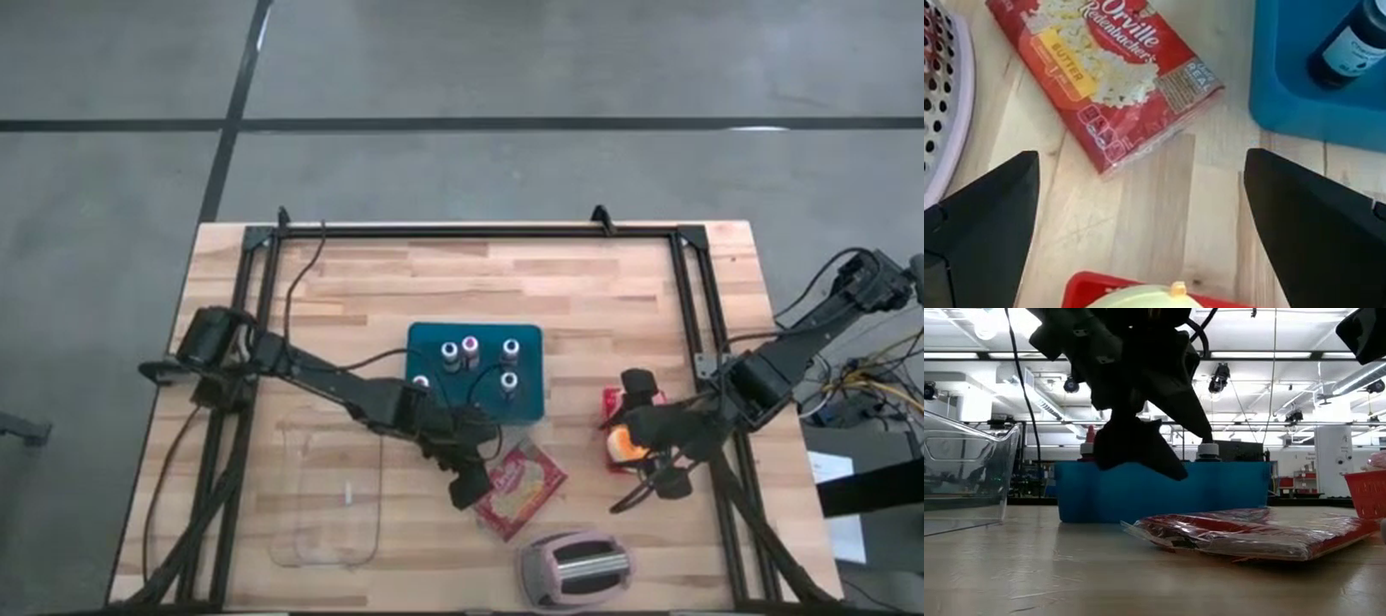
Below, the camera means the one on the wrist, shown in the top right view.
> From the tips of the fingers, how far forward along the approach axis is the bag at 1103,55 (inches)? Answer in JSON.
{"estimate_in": 7.5}
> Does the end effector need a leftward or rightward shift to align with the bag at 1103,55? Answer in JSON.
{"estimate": "left"}
